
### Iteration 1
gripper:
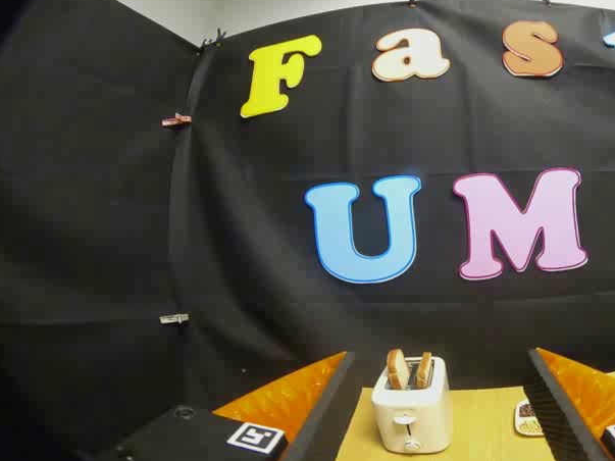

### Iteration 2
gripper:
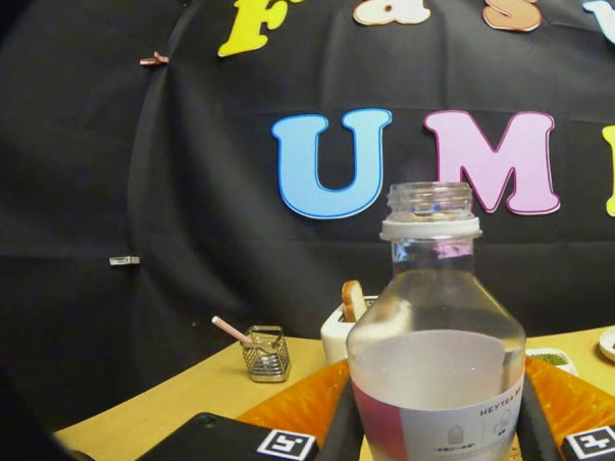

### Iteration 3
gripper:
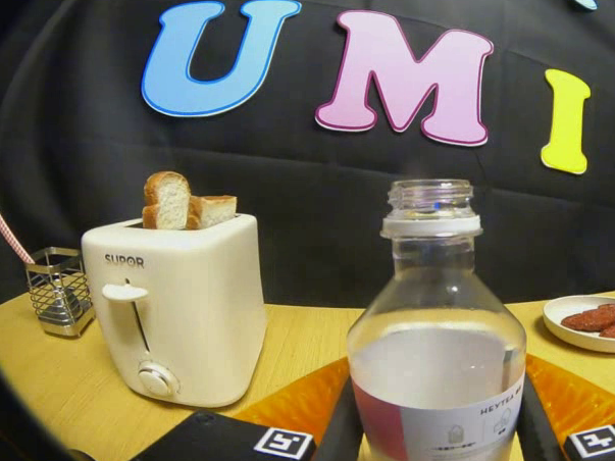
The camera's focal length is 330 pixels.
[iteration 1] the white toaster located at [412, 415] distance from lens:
44.3 cm
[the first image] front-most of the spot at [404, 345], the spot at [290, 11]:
The spot at [404, 345]
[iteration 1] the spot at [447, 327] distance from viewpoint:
74.7 cm
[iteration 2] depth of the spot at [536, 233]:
65.4 cm
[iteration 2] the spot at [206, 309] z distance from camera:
90.6 cm
